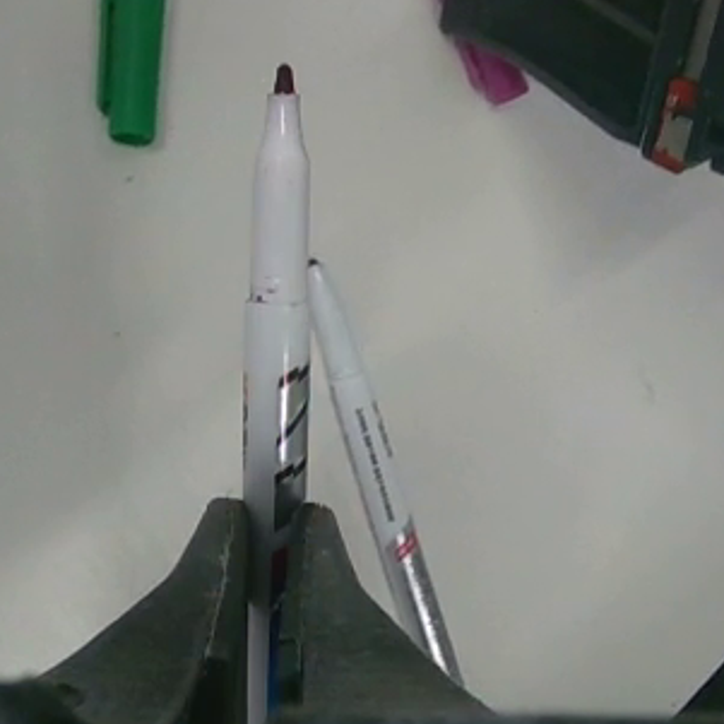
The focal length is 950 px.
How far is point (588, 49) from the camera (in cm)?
22.3
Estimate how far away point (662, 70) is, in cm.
19.5
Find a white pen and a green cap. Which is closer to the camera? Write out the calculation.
White pen: pixel (362, 426), depth ~ 24.1 cm
Green cap: pixel (133, 1), depth ~ 21.4 cm
Compare the depths: 21.4 < 24.1
Answer: green cap
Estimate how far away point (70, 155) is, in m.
0.215
